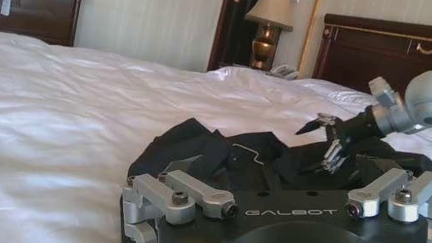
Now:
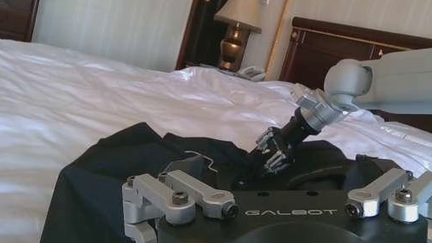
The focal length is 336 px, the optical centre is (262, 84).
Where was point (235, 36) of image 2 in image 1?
[266, 35]
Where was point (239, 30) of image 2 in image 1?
[270, 29]
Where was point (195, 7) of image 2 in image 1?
[225, 8]
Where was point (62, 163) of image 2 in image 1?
[124, 159]
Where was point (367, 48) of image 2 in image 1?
[403, 42]
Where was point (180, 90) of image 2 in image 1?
[218, 89]
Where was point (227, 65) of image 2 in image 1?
[259, 65]
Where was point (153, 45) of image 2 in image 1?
[185, 47]
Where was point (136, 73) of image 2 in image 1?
[174, 74]
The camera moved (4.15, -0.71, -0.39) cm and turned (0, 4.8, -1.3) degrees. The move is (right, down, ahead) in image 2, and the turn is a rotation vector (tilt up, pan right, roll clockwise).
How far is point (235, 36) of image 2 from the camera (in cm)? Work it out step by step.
Match in image 1: (266, 35)
Lens distortion: small
Without the rotation = (266, 35) rotated by (0, -4.8, 1.3) degrees = (239, 35)
Parallax in x = 239 - 235 = 4 px, too small to triangulate
Depth by eye ≈ 297.8 cm
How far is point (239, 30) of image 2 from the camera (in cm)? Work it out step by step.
Match in image 1: (270, 29)
Lens distortion: small
Without the rotation = (270, 29) rotated by (0, -4.8, 1.3) degrees = (243, 29)
Parallax in x = 243 - 239 = 4 px, too small to triangulate
Depth by eye ≈ 298.5 cm
